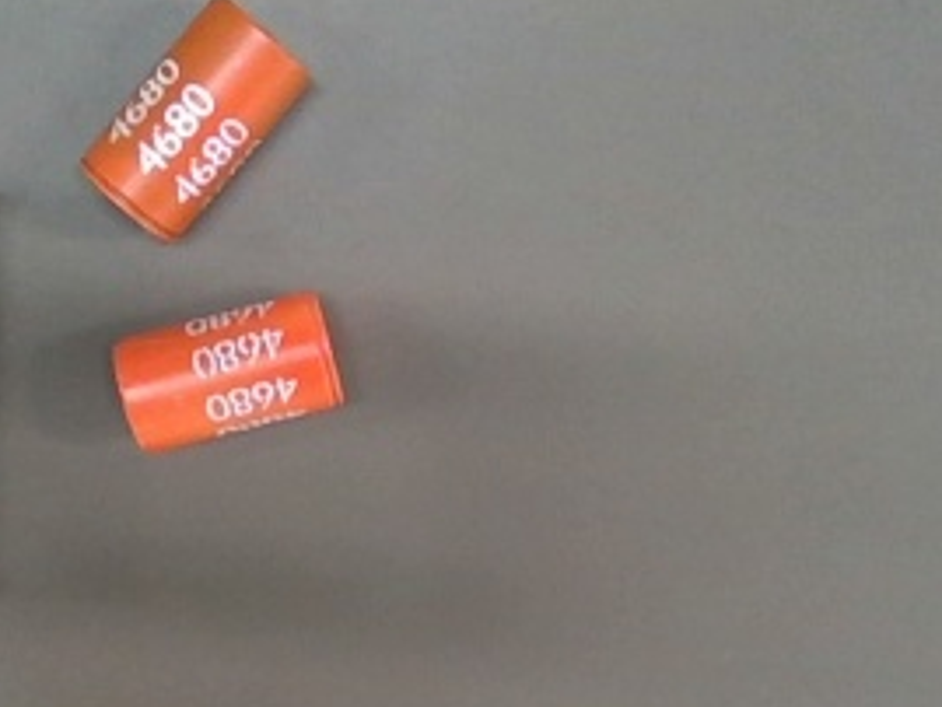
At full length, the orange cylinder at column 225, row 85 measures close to 81 mm.
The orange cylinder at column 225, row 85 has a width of 44 mm.
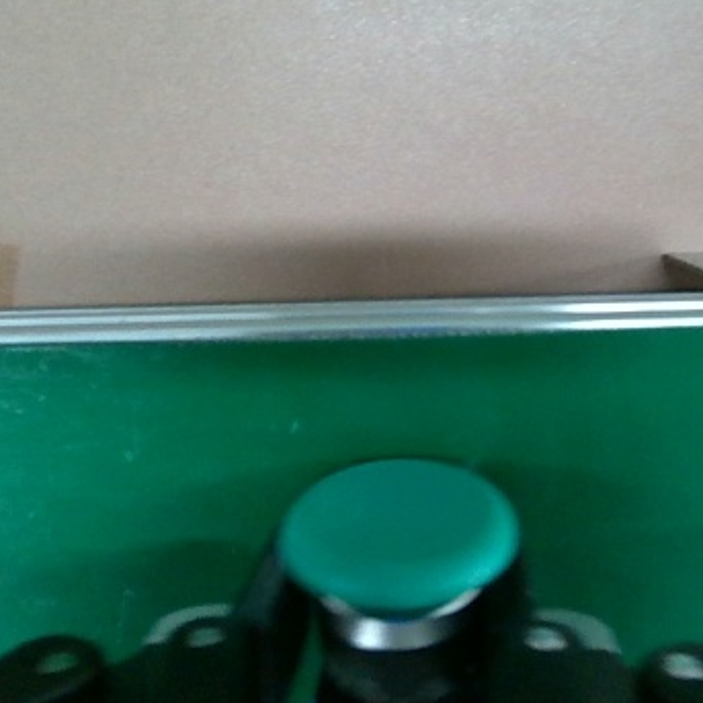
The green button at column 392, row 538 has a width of 40 mm.
